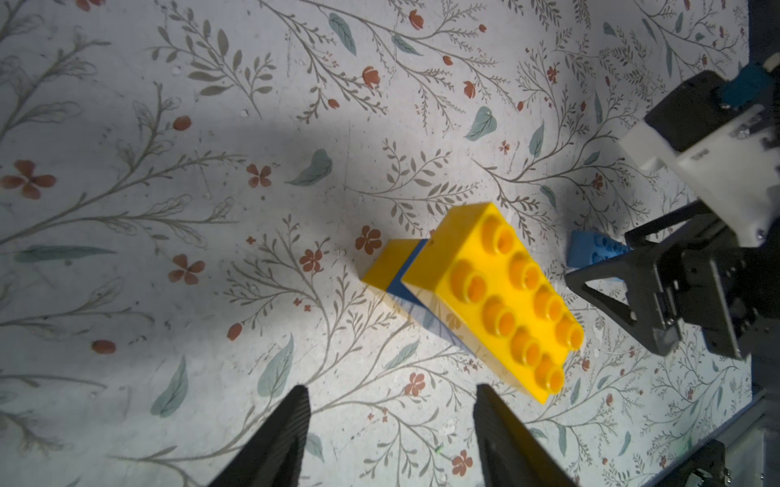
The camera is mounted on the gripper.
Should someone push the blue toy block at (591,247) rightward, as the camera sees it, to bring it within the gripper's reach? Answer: no
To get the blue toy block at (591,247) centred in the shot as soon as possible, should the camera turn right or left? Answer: right
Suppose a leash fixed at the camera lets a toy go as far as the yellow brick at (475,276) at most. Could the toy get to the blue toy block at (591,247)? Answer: no
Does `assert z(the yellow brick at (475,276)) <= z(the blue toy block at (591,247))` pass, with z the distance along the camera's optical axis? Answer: yes
